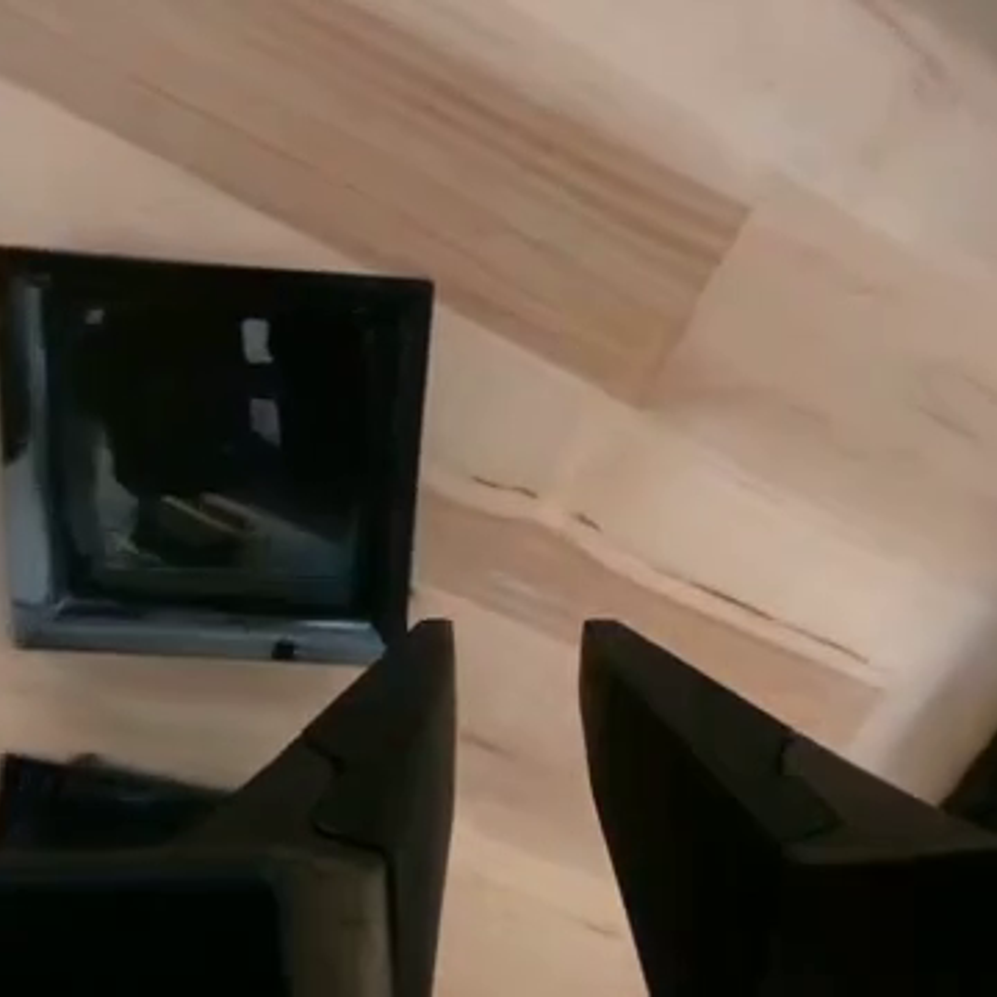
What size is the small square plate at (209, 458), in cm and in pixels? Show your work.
Physical size ≈ 6.7 cm
Edge pixels: (1, 447), (416, 475)
Size in pixels = √((416 - 1)² + (475 - 447)²) = 416 px
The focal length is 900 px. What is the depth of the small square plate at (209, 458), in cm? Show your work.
Depth = focal length · physical size / size in pixels = 900 · 6.7 / 416 = 14.5 cm
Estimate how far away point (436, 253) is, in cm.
14.0
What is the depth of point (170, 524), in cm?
14.8
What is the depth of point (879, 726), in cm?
17.4
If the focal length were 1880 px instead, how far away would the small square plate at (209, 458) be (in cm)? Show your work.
Depth = focal length · physical size / size in pixels = 1880 · 6.7 / 416 = 30.3 cm
